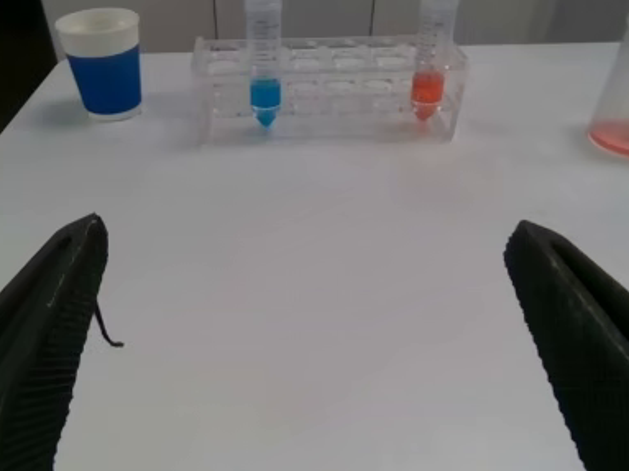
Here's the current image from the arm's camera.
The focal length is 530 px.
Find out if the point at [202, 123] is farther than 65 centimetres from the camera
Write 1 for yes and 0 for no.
0
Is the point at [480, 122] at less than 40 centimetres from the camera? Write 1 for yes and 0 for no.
0
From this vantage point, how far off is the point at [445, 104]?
49.6 centimetres
